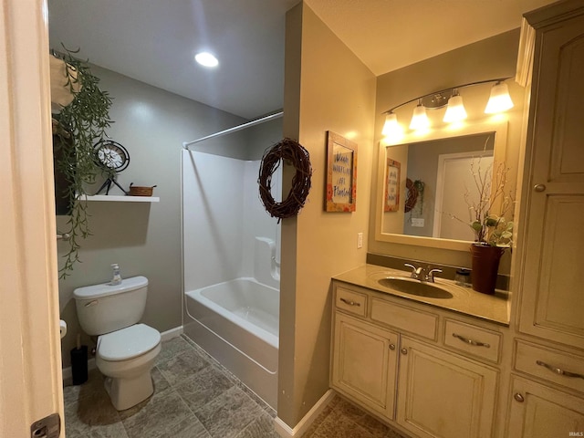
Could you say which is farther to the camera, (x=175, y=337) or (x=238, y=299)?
(x=238, y=299)

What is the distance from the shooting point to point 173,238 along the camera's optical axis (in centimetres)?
251

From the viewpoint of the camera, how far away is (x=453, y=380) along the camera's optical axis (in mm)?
1266

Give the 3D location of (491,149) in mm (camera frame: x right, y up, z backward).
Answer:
(1317, 461, -1584)

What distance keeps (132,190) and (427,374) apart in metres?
2.52

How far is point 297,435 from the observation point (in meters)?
1.48

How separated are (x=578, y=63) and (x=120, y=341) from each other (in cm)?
296

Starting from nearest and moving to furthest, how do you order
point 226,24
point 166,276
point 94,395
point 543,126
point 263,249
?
1. point 543,126
2. point 226,24
3. point 94,395
4. point 166,276
5. point 263,249

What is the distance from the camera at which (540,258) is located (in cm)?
105

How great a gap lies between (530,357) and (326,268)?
3.46ft

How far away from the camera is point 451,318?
1264 millimetres

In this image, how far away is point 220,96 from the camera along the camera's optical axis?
246 centimetres

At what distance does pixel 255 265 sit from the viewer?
3072 millimetres

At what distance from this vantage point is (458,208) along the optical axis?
1736 millimetres

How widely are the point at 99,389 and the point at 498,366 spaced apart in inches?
103

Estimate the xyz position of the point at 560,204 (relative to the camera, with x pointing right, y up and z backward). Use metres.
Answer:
(1.13, 0.06, -1.01)

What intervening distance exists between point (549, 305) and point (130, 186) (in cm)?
280

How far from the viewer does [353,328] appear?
5.32ft

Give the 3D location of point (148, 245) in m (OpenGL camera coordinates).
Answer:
(-1.39, -0.26, -2.32)

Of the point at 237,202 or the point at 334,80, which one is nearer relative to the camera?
the point at 334,80

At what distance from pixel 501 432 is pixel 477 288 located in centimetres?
70

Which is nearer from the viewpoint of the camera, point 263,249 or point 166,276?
point 166,276

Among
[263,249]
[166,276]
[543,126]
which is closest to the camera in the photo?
[543,126]
